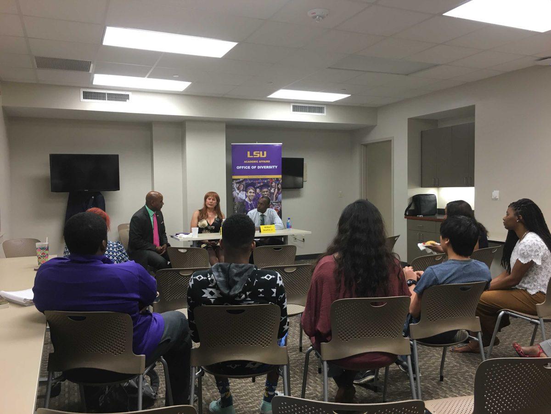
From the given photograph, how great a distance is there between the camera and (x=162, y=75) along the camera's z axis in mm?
5445

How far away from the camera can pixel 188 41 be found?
13.9 ft

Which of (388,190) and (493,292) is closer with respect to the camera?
(493,292)

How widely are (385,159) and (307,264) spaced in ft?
18.3

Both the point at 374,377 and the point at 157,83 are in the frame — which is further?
the point at 157,83

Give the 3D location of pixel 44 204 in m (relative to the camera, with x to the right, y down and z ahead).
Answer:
(-3.71, -0.05, 6.67)

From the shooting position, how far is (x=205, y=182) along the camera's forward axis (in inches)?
279

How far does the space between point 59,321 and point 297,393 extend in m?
1.65

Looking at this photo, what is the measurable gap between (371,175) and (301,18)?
5321 millimetres

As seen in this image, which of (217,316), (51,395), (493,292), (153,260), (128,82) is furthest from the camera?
(128,82)

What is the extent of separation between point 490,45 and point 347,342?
12.7 ft

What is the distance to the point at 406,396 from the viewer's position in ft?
9.03

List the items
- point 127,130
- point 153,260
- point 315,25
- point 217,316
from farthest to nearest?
point 127,130, point 153,260, point 315,25, point 217,316

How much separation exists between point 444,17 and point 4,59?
4613mm

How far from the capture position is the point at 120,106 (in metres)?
6.24

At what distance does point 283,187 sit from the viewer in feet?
26.9

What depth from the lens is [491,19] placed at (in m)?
3.77

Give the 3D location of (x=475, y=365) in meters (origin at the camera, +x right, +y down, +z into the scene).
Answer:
(1.56, 1.24, 3.24)

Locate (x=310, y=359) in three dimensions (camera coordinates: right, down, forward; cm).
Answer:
(28, 123, 335)

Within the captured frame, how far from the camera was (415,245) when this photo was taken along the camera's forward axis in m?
7.16

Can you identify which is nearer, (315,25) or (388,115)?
(315,25)

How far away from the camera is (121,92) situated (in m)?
6.21

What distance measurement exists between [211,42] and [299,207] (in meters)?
4.71
